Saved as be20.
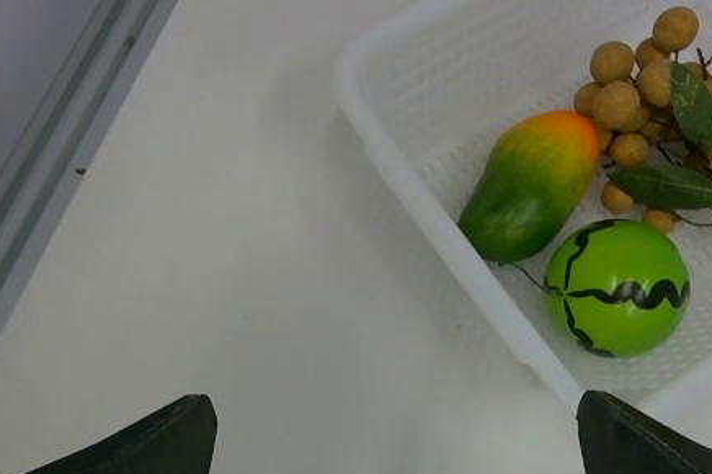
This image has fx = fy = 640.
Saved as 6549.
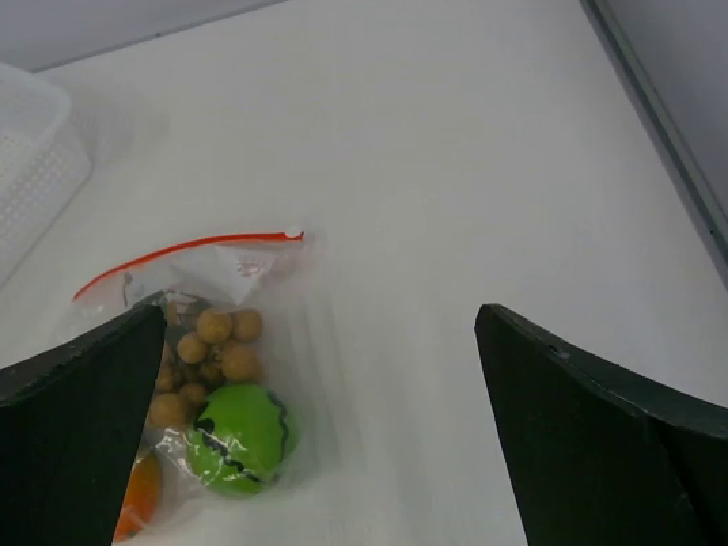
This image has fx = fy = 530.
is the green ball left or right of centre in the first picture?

Right

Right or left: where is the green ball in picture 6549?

Left

